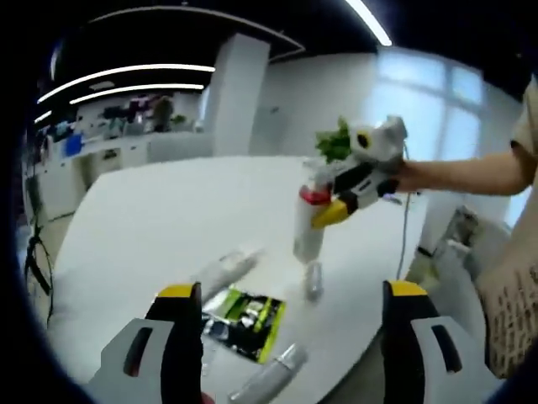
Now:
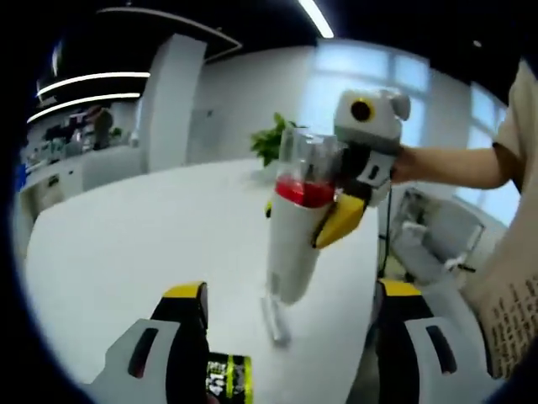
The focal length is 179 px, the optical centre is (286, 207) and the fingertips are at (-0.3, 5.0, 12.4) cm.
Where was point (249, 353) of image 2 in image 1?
[284, 299]
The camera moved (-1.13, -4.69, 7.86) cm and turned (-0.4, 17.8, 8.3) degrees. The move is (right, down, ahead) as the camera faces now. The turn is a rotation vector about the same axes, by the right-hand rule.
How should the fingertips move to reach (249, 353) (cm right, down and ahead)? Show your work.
In image 1: (284, 299)
Lens distortion: too large to triangulate
Estimated depth ~ 18.9 cm
Right of the camera ~ -5.3 cm
Down from the camera ~ 20.9 cm
From the fingertips = (right, down, depth) - fingertips = (-5.3, 20.9, 18.9) - (-0.3, 5.0, 12.4) = (-5.0, 15.9, 6.5) cm
Between the fingers? no
